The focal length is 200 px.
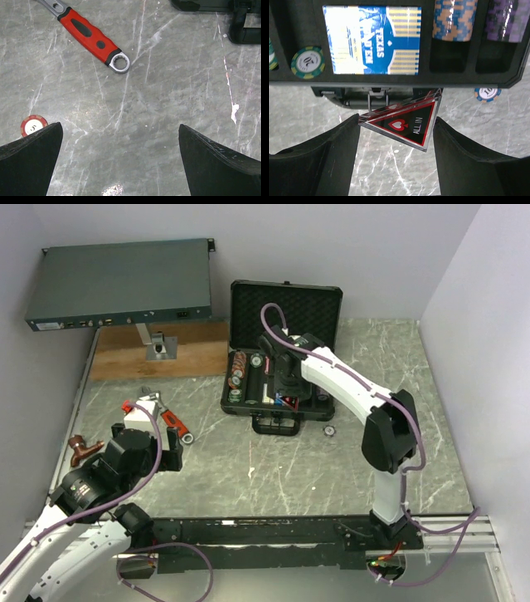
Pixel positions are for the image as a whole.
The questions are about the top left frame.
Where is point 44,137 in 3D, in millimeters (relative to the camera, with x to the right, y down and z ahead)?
(-49, 23, 116)

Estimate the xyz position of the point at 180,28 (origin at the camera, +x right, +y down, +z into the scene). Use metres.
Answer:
(0.086, -0.117, 0.349)

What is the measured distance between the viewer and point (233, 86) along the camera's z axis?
0.35 m

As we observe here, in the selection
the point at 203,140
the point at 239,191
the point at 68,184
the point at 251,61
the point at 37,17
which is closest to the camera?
the point at 239,191

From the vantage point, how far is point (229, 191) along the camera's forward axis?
75 mm

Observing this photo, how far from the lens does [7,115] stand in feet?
0.99

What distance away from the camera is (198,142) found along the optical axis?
108 millimetres

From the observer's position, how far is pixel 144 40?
1.116ft

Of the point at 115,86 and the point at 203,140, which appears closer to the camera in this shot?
the point at 203,140

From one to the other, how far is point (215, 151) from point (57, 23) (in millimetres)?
318

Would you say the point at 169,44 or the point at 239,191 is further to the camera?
the point at 169,44

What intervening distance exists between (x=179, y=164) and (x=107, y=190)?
118mm

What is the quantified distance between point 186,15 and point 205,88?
0.13 metres

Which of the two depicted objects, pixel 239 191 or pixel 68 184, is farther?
pixel 68 184

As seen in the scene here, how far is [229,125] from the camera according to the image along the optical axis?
336 millimetres

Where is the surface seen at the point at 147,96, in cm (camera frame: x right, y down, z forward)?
(2.7, -0.1, 32.8)

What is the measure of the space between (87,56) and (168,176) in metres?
0.23

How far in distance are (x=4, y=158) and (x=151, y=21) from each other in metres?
0.32

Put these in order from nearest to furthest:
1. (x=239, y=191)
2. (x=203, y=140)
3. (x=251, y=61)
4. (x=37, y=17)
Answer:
(x=239, y=191), (x=203, y=140), (x=37, y=17), (x=251, y=61)

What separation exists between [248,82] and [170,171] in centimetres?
20.2

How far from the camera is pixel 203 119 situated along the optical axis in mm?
333

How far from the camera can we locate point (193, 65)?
0.34m

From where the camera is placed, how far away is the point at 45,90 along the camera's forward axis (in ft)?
1.03
